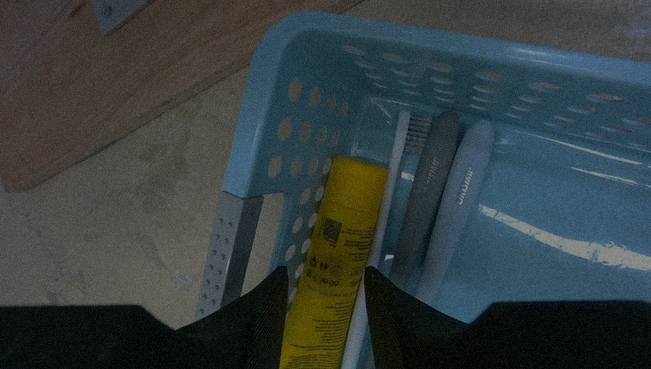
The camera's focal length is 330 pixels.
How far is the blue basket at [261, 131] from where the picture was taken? 0.113 m
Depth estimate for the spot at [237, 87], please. 0.214 m
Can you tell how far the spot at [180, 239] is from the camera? 0.242 m
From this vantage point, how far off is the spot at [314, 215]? 0.173 m
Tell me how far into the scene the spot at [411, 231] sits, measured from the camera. 0.171 m
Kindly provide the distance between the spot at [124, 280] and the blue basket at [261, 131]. 0.231 m
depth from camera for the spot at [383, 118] 0.178 m
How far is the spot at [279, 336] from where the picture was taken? 0.110 m
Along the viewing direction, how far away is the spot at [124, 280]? 0.268 m
